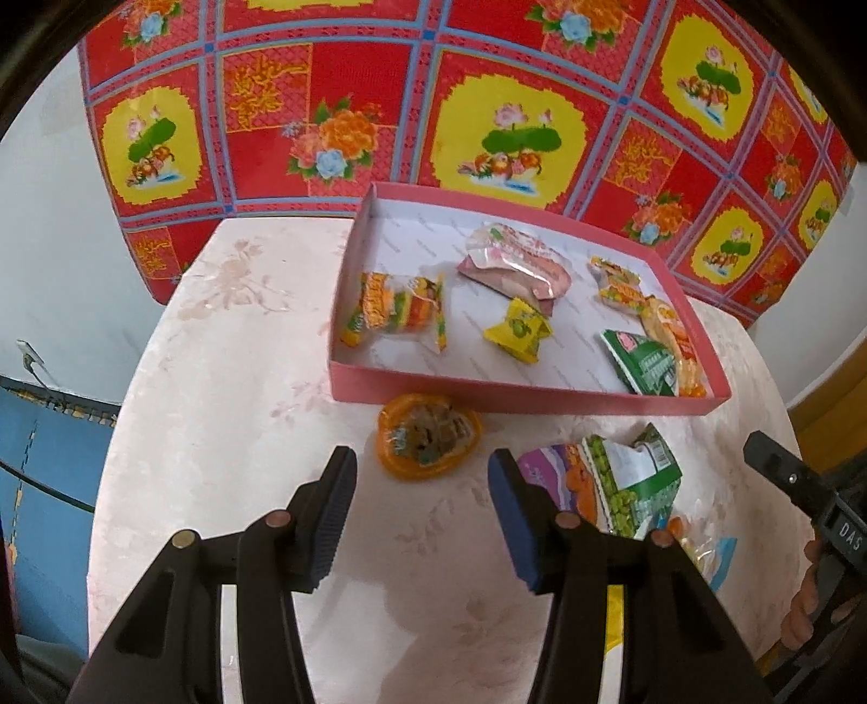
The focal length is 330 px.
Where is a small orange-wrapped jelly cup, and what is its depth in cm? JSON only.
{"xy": [426, 436], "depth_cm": 13.7}
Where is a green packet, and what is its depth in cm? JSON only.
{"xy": [636, 477], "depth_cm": 12.2}
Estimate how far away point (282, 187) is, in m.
0.218
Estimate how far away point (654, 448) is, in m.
0.128
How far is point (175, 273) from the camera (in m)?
0.268
